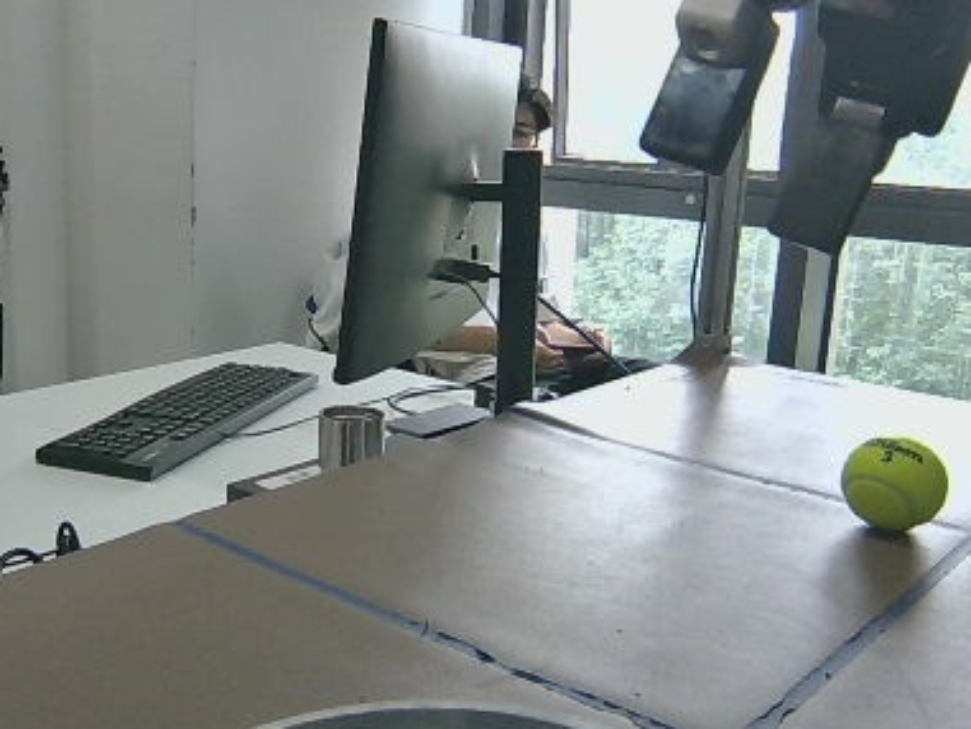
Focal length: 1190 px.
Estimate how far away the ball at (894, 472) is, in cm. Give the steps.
Actual span ~ 6.4 cm
Opposite edges: (894, 437), (894, 531)
Span in the image = 531 - 437 = 94 px
Distance from the camera = focal length * actual span / span in the image = 1190 * 6.4 / 94 = 81.0 cm
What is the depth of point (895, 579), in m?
0.74
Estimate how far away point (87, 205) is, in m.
2.65
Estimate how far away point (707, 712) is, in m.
0.58
